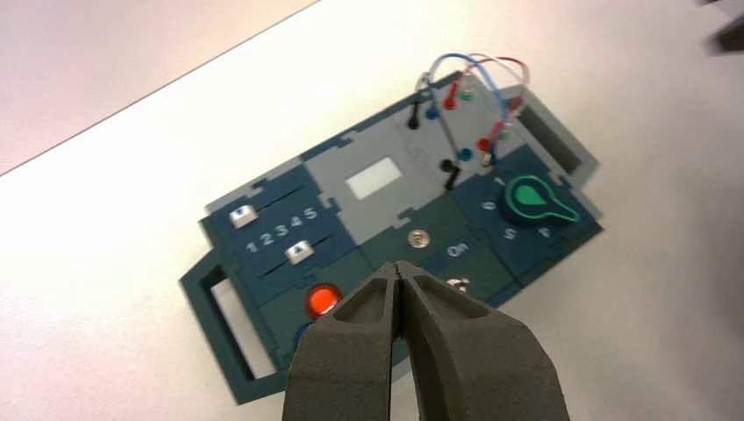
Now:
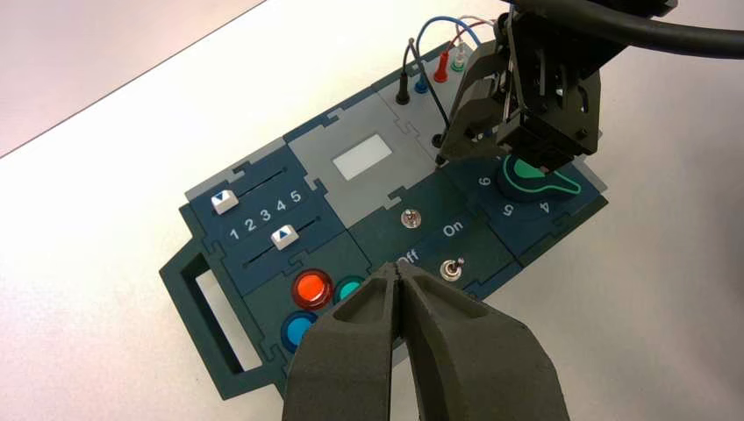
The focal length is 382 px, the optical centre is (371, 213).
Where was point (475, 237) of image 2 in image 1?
[479, 258]
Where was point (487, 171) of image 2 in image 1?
[491, 196]
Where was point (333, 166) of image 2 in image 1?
[347, 185]
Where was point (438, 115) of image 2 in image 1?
[446, 141]
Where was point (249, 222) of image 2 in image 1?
[265, 236]
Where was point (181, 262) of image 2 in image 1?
[200, 272]
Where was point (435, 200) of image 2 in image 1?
[442, 222]
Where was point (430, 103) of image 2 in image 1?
[439, 129]
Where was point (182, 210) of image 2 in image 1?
[202, 222]
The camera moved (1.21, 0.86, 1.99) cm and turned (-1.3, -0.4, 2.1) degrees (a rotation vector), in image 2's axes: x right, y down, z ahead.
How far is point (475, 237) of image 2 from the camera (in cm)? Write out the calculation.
In image 1: (479, 258)
Lens distortion: small
Corrected for the turn = (479, 258) rotated by (1.3, 0.4, -2.1) degrees = (483, 245)
Disparity in x = 483 - 475 = 8 px, too small to triangulate
Depth by eye ≈ 31.6 cm
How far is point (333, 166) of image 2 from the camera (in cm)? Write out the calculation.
In image 1: (347, 185)
Lens distortion: small
Corrected for the turn = (347, 185) rotated by (1.3, 0.4, -2.1) degrees = (348, 177)
Disparity in x = 348 - 333 = 15 px
Pixels from centre = 348 - 371 = -23 px
Depth = (focal length * move right - pixels from centre * move ahead) / disparity = (382 * 1.21 - (-23) * 1.99) / 15 = (462.22 - (-45.77)) / 15 = 507.99 / 15 = 33.9 cm
